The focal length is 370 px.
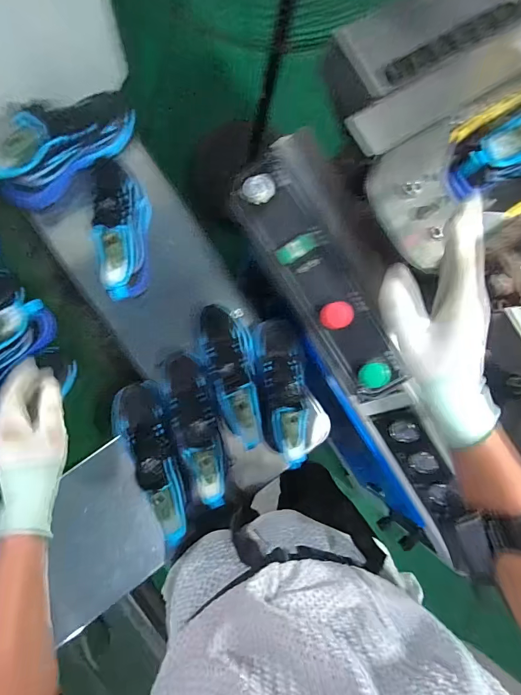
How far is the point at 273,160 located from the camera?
565 mm

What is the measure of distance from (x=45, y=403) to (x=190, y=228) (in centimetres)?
42.2

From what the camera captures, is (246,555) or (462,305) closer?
(462,305)

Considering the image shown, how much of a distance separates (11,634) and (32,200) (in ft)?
2.068

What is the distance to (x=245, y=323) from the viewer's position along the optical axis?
0.703m

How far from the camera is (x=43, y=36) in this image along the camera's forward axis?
1.797ft

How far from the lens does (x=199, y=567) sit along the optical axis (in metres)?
0.513

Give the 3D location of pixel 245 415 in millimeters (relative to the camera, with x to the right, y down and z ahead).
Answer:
(-25, 112, 601)

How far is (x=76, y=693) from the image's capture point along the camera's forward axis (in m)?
0.976

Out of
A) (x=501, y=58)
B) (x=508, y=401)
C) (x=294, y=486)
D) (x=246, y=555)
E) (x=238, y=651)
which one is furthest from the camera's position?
(x=294, y=486)

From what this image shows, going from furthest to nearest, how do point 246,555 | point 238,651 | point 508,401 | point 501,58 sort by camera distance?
point 508,401, point 501,58, point 246,555, point 238,651

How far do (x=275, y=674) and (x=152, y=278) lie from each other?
0.608 m

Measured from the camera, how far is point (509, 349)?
2.258 ft

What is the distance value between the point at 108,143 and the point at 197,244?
225mm

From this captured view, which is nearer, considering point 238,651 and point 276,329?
point 238,651

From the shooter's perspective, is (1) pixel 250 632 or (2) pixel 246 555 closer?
(1) pixel 250 632

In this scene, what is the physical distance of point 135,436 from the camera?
615 millimetres

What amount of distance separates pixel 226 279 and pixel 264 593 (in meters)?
0.525

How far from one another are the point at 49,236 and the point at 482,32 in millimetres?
768

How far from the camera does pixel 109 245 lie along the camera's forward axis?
0.586 m

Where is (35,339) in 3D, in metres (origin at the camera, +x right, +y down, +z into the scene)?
(-0.392, -0.014, 0.639)

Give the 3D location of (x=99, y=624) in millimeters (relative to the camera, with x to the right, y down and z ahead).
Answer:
(-458, 789, 1047)

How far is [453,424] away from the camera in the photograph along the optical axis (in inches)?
12.71
